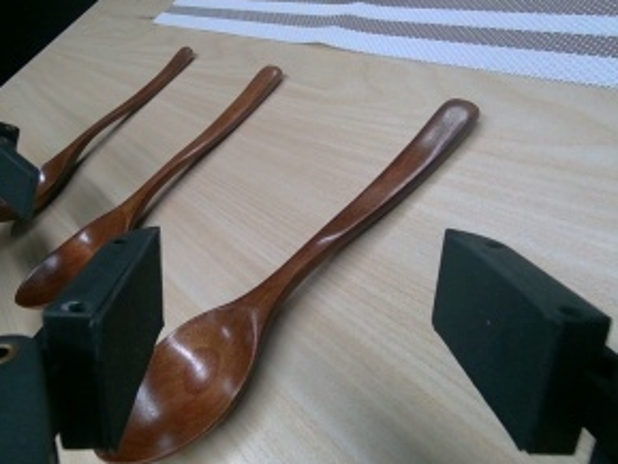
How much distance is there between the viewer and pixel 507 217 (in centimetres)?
15.9

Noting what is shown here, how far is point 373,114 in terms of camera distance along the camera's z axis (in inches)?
8.44

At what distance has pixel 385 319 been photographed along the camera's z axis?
0.153 meters

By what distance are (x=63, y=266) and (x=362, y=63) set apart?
18.4cm

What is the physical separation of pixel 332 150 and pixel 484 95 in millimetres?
65

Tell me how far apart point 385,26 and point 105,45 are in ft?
1.003

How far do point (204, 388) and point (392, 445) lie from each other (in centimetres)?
6.2

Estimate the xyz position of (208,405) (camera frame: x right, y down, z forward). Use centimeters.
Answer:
(-3.3, 5.6, 14.8)

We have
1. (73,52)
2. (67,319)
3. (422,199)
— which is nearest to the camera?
(67,319)

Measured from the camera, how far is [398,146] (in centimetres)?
19.6

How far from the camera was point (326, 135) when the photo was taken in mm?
219

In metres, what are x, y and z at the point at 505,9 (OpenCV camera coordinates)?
(0.088, -0.101, 0.220)

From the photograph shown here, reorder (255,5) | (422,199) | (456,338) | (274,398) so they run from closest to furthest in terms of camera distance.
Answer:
(456,338) < (274,398) < (422,199) < (255,5)

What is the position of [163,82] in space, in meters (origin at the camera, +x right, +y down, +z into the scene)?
(-0.103, -0.107, 0.319)

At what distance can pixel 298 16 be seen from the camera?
30.1cm

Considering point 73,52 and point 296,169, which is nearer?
point 296,169

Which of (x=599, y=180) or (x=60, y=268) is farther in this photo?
(x=60, y=268)

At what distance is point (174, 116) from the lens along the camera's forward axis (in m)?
0.290

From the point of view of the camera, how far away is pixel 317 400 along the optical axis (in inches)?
5.75

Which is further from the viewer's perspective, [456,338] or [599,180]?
[599,180]

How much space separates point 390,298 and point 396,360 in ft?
0.070

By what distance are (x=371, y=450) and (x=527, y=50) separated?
6.57 inches

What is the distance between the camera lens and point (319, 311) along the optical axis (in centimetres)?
16.4
